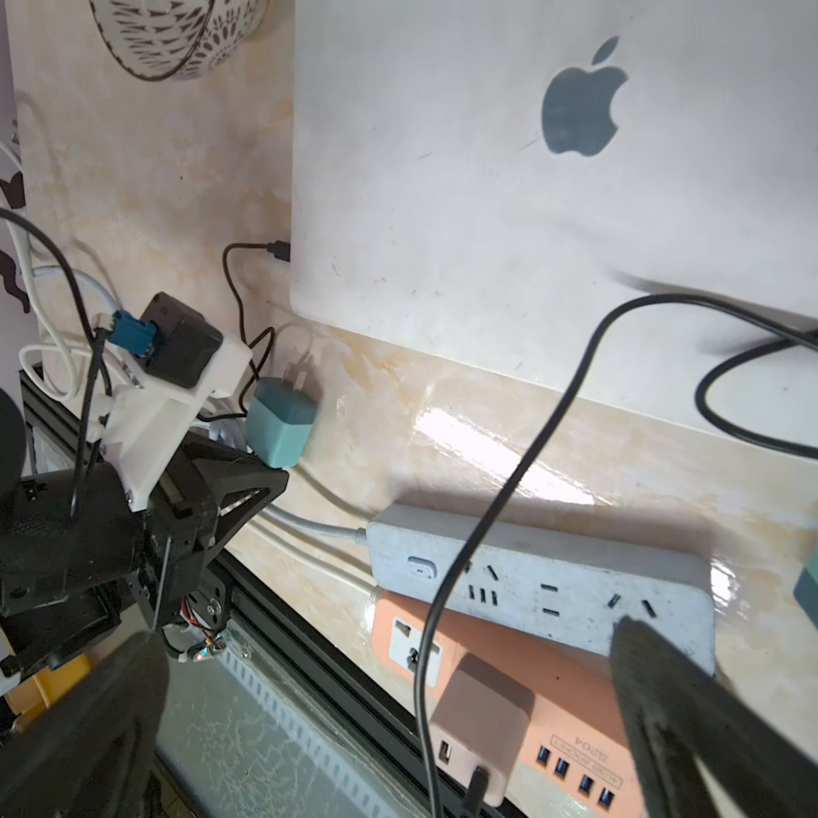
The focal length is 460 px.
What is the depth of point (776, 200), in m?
0.156
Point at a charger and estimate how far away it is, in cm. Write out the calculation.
Pixel: (280, 427)
Edges: (247, 412), (309, 436)
Size in pixels = sqrt((309 - 247)^2 + (436 - 412)^2) = 66 px
Real size ≈ 4.4 cm
Depth = focal length * real size / size in pixels = 460 * 4.4 / 66 = 30.7 cm
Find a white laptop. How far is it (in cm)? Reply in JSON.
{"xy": [667, 212], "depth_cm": 17.3}
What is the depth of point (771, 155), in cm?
15.4
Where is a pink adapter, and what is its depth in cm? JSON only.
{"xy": [482, 716], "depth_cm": 22.5}
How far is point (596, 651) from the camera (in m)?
0.217
